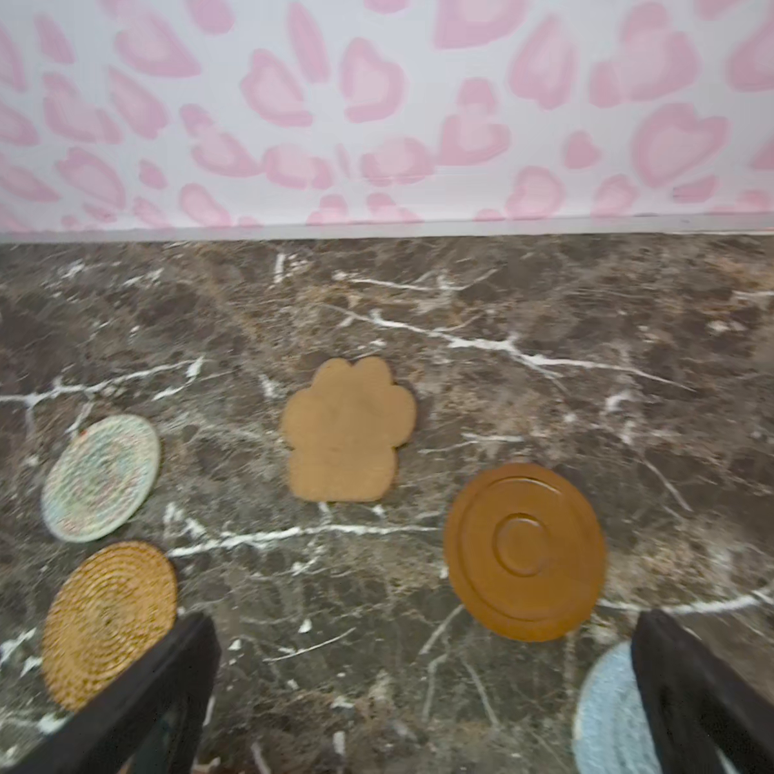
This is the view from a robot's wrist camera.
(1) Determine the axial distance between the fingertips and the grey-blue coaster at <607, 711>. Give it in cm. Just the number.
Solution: 8.6
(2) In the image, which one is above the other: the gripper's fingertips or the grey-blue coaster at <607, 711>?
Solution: the gripper's fingertips
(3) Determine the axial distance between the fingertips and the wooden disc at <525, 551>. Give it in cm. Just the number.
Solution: 15.8
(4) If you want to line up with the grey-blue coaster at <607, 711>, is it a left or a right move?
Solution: right
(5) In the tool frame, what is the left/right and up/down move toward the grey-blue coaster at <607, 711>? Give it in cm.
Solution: 11.2 to the right, then 18.8 down
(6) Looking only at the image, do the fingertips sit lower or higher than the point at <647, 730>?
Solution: higher
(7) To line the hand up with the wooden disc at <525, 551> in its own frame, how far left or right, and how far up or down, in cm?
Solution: 7.5 to the right, then 14.2 down
